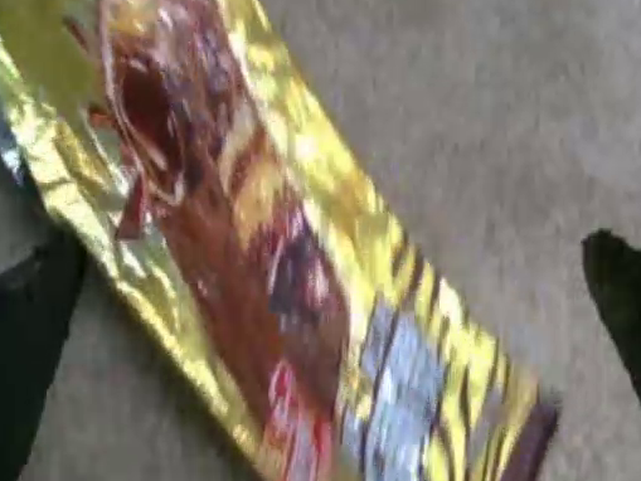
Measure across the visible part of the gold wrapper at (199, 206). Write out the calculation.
Real size ≈ 7.1 cm
Edges: (106, 271), (327, 117)
Apparent size = √((327 - 106)² + (271 - 117)²) = 269 px
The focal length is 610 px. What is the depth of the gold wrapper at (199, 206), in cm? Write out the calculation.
Depth = focal length · real size / apparent size = 610 · 7.1 / 269 = 16.1 cm
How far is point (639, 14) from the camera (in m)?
0.327
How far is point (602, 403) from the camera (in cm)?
21.4
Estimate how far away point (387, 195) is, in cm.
18.2
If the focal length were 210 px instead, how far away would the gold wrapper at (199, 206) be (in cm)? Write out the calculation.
Depth = focal length · real size / apparent size = 210 · 7.1 / 269 = 5.5 cm
